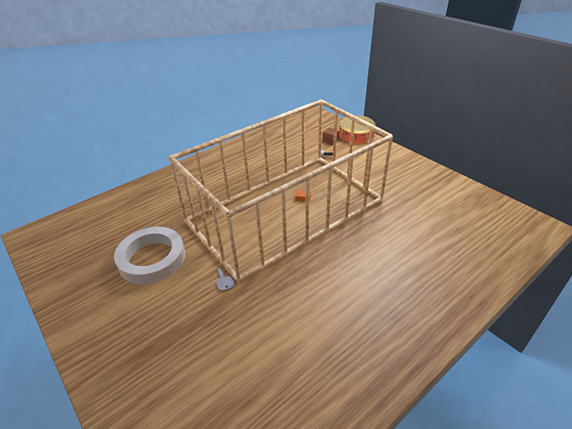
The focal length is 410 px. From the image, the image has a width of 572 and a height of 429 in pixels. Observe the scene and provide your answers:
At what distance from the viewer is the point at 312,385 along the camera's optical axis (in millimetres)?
512

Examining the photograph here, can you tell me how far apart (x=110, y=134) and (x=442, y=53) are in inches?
76.20

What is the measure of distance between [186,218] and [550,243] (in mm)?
637

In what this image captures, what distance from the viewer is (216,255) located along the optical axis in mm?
676

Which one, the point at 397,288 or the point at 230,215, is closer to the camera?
the point at 230,215

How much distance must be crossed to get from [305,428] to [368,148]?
1.388 ft

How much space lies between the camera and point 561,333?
1277mm

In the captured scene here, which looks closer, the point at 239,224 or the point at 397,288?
the point at 397,288

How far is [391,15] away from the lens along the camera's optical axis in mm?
1071

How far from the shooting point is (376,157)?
2.971 feet

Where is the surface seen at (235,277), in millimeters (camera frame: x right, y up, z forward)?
(-79, -99, 639)

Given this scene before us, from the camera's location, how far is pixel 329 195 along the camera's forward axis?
0.669m

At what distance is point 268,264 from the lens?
2.167ft

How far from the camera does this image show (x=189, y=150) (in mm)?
677

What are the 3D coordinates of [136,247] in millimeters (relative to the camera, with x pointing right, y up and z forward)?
(-257, -56, 700)

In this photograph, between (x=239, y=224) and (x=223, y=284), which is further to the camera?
(x=239, y=224)

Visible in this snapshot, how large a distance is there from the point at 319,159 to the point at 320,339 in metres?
0.441

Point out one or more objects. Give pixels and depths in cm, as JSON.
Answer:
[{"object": "key", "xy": [224, 282], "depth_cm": 63.9}, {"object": "block", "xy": [329, 136], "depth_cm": 93.8}, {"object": "can", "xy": [359, 130], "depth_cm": 93.0}]
